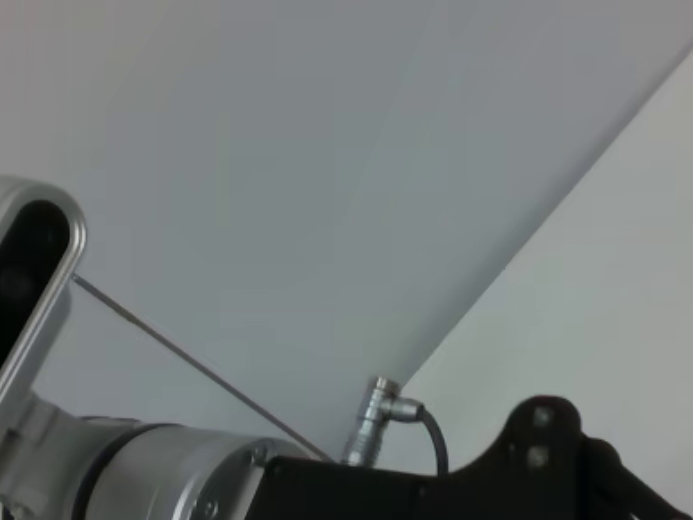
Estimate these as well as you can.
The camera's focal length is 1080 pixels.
> Camera distance of pixel (295, 106)?
Approx. 67.8 cm.
> the depth at pixel (504, 38)?
Approx. 71.1 cm.
> is pixel (0, 24) closer than 40 cm to the camera
Yes or no?
No.
> Checking: how far is pixel (674, 97) from my camera right now?
Approx. 71.7 cm.
> Could you estimate how far pixel (397, 349) is from the camera?
Approx. 74.5 cm.
> Report the depth value at pixel (342, 13).
Approx. 67.4 cm.
